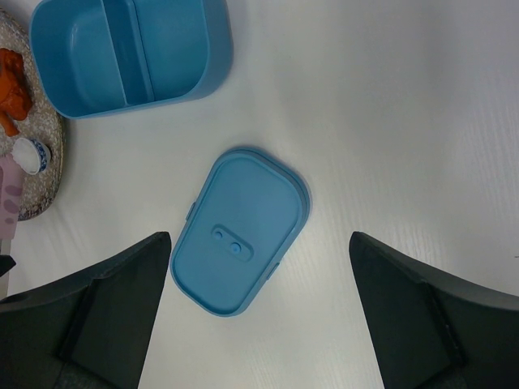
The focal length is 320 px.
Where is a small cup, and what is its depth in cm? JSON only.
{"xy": [31, 154], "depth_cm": 34.2}
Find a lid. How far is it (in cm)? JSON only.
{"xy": [247, 215], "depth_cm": 29.8}
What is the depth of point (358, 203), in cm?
26.5
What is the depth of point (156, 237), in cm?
13.5
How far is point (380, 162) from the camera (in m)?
0.249
